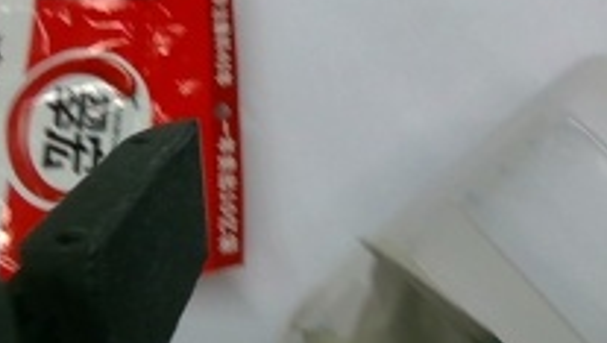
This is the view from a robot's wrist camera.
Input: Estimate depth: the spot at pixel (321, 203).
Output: The depth is 30.6 centimeters.
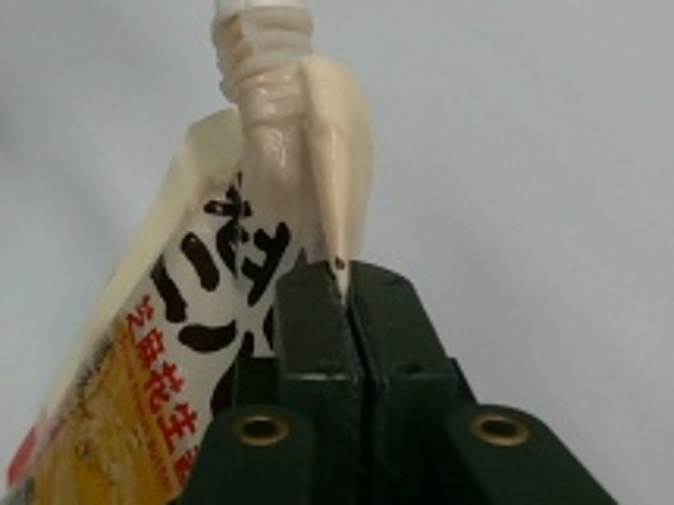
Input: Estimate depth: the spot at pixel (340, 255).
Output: The depth is 9.6 centimeters.
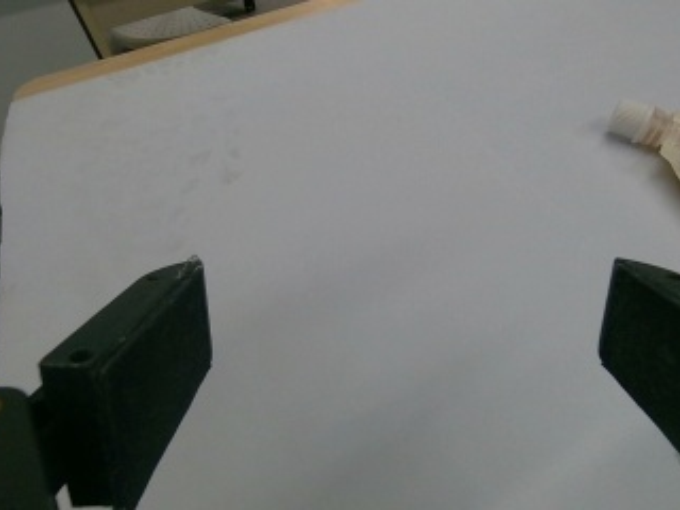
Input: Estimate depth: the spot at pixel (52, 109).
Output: The depth is 33.5 centimeters.
